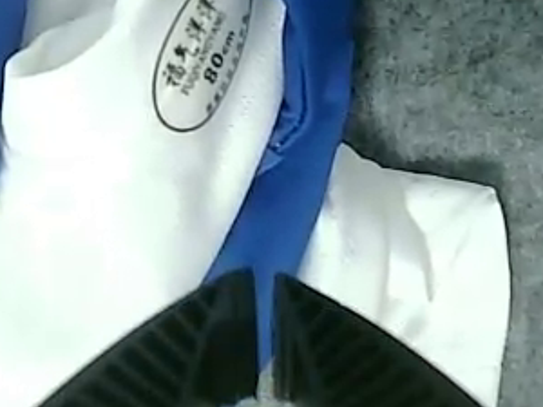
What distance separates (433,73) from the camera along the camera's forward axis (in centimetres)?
21.3

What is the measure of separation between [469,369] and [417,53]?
0.088m

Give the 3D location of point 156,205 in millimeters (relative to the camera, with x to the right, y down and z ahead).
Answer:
(-22, 0, 160)

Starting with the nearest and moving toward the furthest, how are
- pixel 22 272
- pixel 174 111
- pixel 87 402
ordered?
pixel 87 402 → pixel 174 111 → pixel 22 272

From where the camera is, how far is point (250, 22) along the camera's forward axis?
0.525ft

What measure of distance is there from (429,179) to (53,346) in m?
0.102

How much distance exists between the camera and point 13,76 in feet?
0.503

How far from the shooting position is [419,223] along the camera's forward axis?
0.210 metres

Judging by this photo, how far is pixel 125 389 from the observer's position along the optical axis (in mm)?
102

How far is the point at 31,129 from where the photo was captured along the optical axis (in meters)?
0.156

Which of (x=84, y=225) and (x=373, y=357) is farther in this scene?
(x=84, y=225)

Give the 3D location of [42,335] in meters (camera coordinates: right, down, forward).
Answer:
(-0.049, 0.028, 0.178)

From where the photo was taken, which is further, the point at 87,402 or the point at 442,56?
the point at 442,56

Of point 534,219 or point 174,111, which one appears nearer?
point 174,111

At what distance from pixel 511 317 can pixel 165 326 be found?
14.0 cm

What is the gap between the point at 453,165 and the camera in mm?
219

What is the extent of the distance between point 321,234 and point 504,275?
0.057m

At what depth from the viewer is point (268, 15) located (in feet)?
0.530

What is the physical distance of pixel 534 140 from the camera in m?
0.214

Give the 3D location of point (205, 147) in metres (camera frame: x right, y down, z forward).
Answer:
(-0.013, -0.011, 0.161)

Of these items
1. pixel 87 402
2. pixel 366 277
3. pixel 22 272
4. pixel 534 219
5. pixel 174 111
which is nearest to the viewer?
pixel 87 402

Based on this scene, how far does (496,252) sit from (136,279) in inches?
3.90
